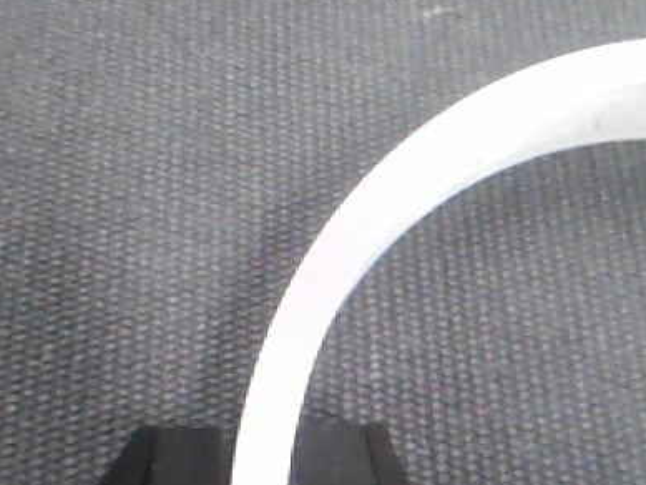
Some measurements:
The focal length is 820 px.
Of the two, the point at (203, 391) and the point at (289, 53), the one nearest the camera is the point at (203, 391).
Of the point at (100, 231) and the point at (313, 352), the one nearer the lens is the point at (313, 352).
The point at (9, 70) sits 0.156 m from the camera.
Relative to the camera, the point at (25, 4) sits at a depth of 0.162 m.
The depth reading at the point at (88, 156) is 0.151 m.
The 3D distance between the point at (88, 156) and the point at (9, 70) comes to 0.025 m.
